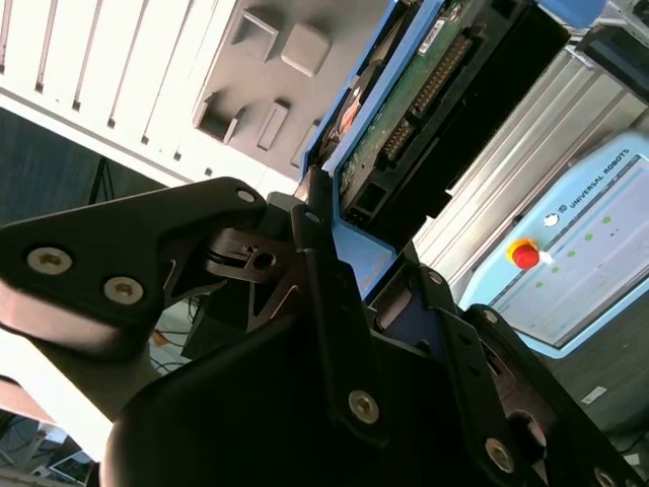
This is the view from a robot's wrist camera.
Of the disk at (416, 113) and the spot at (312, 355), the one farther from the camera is the disk at (416, 113).
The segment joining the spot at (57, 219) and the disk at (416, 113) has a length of 4 inches.
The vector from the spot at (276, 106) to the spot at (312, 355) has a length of 15 inches.
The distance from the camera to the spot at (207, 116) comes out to 17 inches.
